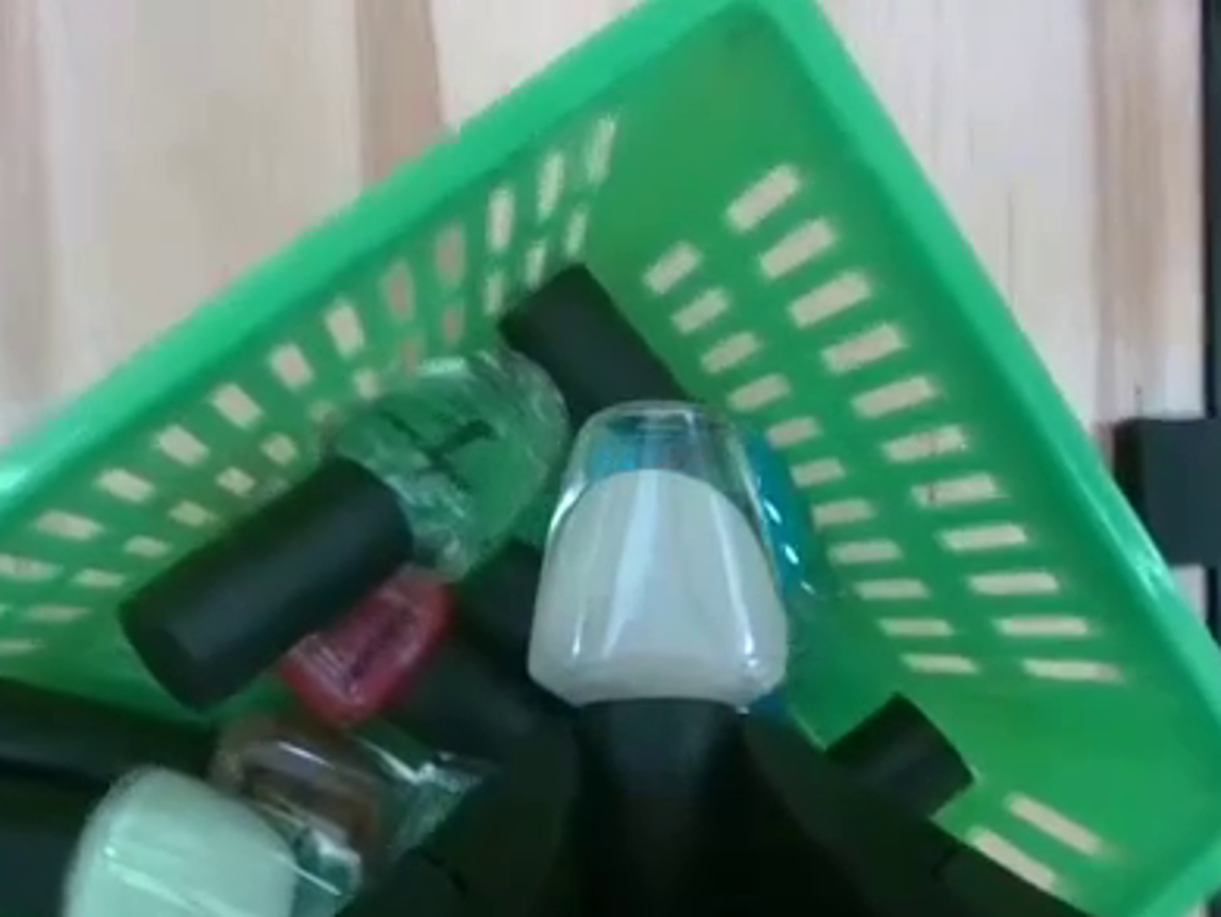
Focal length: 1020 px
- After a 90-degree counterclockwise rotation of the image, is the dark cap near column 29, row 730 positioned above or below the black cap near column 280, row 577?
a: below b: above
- a
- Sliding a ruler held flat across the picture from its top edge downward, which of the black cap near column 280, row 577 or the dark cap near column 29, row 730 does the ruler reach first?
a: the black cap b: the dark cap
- a
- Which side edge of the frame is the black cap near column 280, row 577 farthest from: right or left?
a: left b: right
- b
